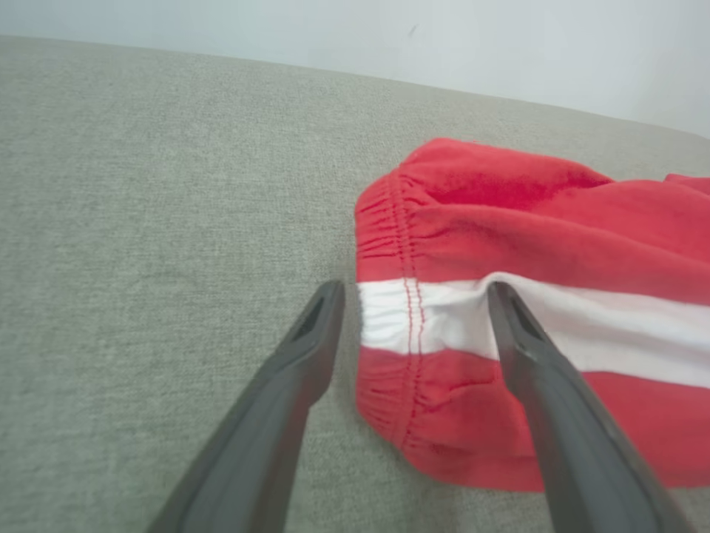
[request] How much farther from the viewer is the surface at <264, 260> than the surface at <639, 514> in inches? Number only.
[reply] 4.2
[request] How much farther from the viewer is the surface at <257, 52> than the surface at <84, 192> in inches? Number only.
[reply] 12.0
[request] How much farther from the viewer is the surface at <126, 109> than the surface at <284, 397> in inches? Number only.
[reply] 5.4
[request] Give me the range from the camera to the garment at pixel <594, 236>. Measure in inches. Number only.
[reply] 4.2
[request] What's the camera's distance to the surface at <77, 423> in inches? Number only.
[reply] 4.2
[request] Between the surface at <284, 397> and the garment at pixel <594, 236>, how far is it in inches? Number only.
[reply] 4.1
